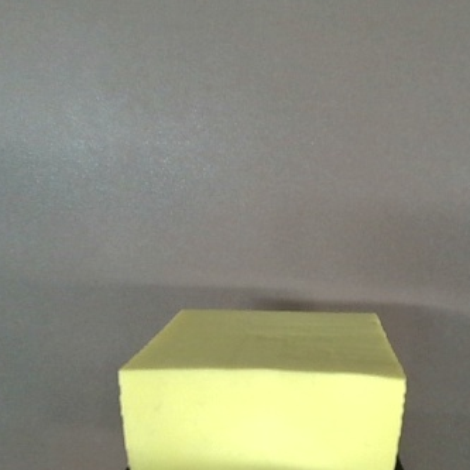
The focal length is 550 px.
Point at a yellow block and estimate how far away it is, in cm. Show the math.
Location: (263, 417)
Endpoints: (129, 459), (394, 459)
Size in the image = 394 - 129 = 265 px
True size ≈ 5.9 cm
Distance = focal length * true size / size in the image = 550 * 5.9 / 265 = 12.2 cm
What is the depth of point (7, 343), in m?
0.23
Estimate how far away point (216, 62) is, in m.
0.21
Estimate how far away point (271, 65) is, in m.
0.21
